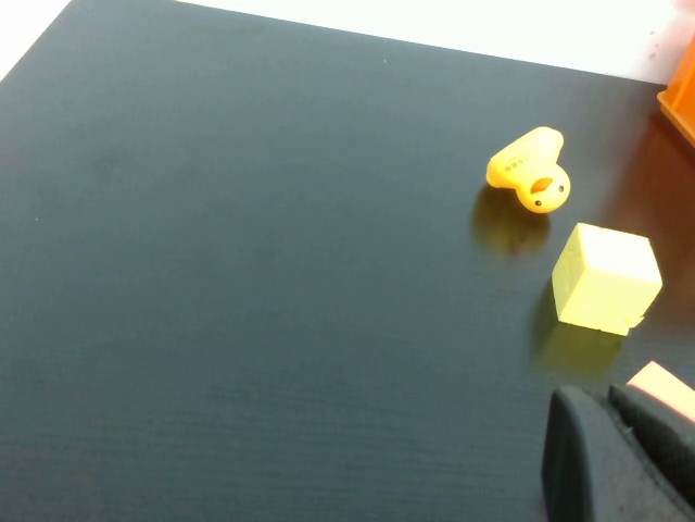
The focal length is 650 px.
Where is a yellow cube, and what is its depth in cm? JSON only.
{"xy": [606, 277], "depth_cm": 31.3}
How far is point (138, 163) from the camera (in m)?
0.38
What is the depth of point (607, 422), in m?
0.10
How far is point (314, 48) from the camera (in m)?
0.54
